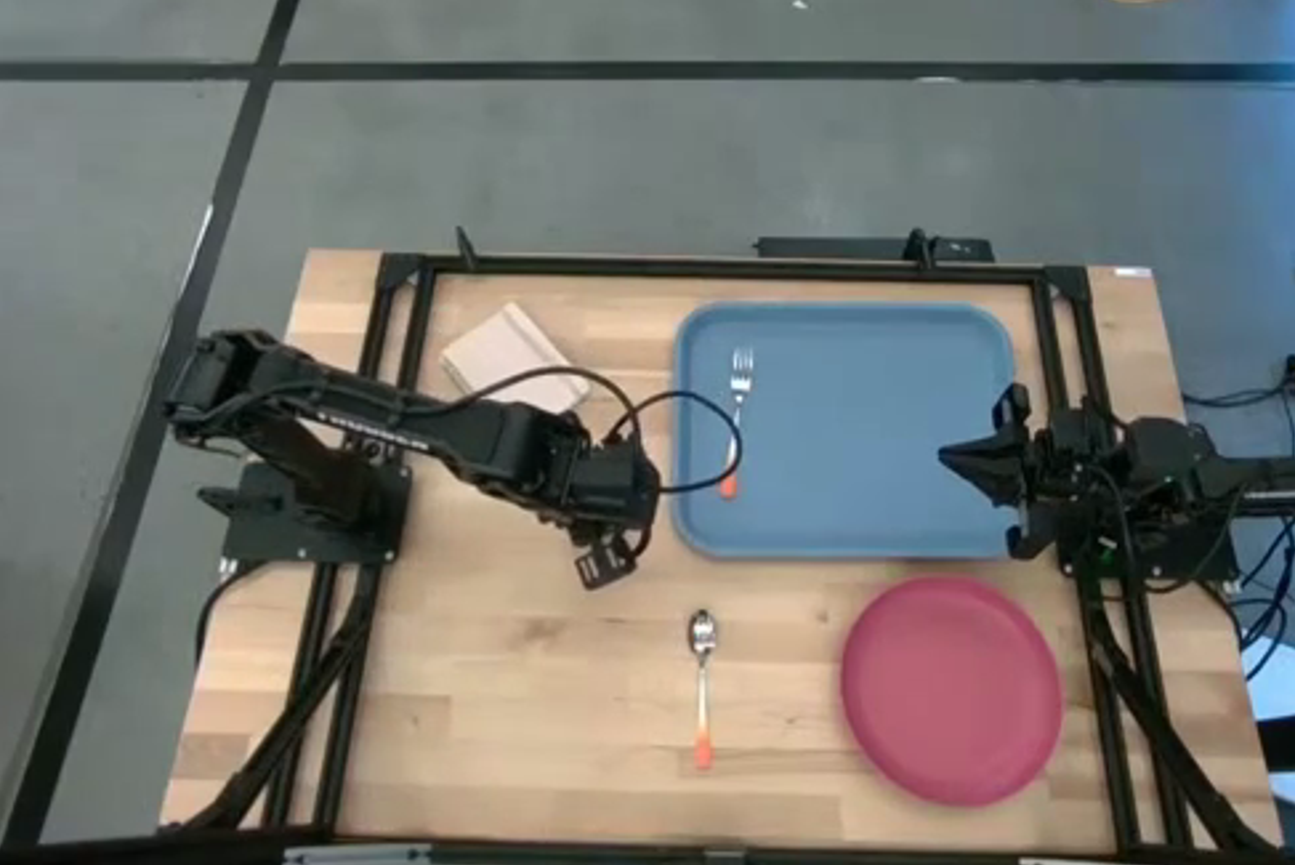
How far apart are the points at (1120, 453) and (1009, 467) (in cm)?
10.4
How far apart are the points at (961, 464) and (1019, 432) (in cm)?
7.4
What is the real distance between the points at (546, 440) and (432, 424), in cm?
9.2
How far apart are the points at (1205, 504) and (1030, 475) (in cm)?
18.5
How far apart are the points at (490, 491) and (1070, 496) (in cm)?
56.4
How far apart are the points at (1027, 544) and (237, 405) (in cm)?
69.6
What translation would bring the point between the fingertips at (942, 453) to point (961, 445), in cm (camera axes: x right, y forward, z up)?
1.9, 0.0, 0.8
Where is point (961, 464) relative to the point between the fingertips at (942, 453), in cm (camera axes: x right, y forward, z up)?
1.6, -1.0, -1.0
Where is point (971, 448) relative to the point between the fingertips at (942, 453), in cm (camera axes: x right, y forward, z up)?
2.9, -0.3, 0.6
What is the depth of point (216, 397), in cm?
67.8
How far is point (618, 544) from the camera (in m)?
0.831
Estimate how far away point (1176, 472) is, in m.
0.771
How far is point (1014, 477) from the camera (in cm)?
82.9
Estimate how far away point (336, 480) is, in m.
0.892
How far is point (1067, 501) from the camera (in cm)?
86.3
